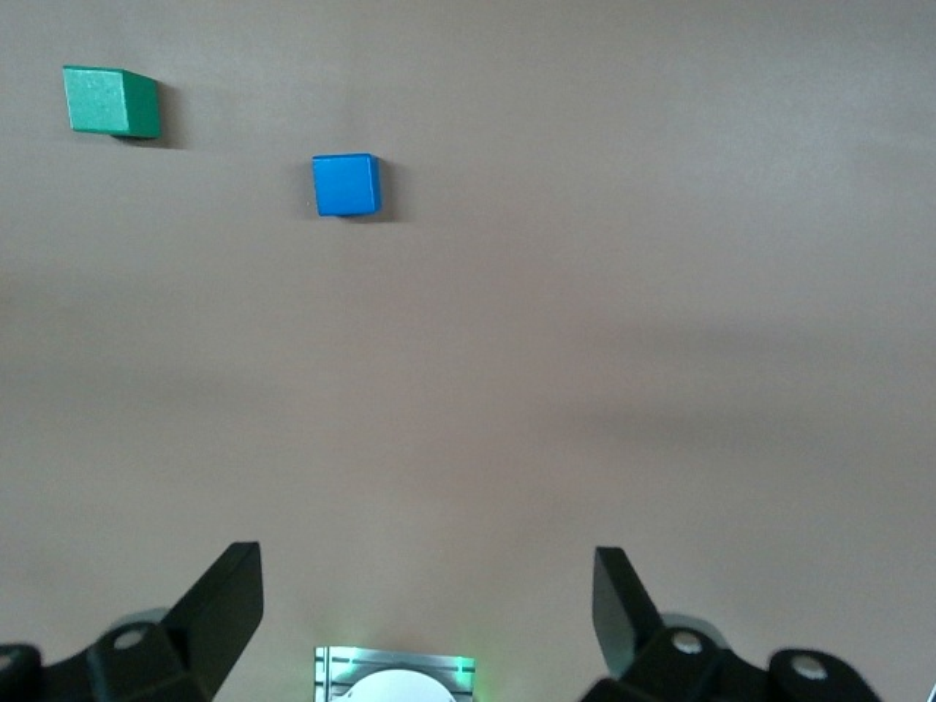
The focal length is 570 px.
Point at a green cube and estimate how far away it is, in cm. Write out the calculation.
Position in the image: (111, 101)
Opposite edges: (109, 134), (114, 69)
Size in the image = sqrt((114 - 109)**2 + (134 - 69)**2) = 65 px
Actual size ~ 5.0 cm
Depth = focal length * actual size / size in the image = 570 * 5.0 / 65 = 43.8 cm
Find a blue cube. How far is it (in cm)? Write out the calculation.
Position in the image: (345, 179)
Opposite edges: (314, 187), (378, 183)
Size in the image = sqrt((378 - 314)**2 + (187 - 183)**2) = 64 px
Actual size ~ 5.5 cm
Depth = focal length * actual size / size in the image = 570 * 5.5 / 64 = 49.0 cm
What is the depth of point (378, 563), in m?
0.651
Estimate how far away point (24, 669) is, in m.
0.098
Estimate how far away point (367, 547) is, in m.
0.644
